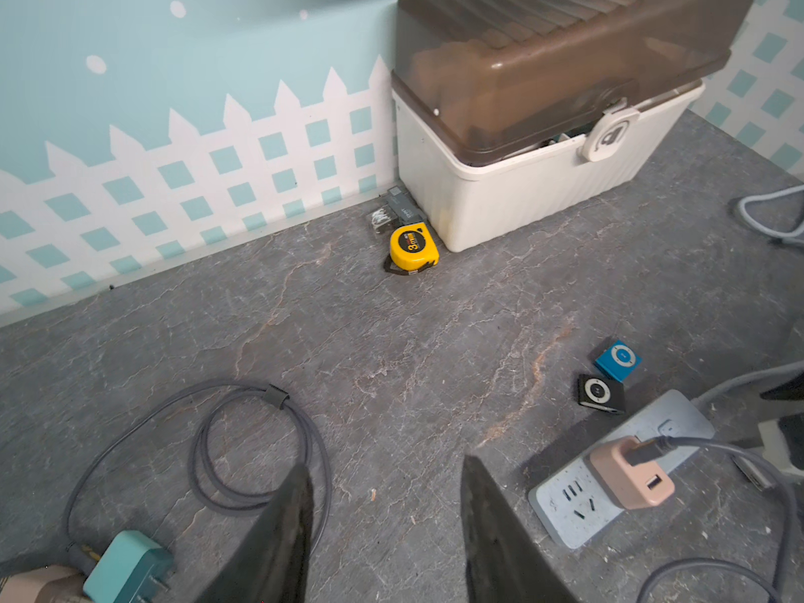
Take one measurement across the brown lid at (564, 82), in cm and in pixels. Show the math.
True size ≈ 30.9 cm
Edge pixels: (393, 82), (687, 82)
Apparent size = 687 - 393 = 294 px
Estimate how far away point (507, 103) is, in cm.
28.7
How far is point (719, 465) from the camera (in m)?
0.308
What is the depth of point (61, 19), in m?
0.279
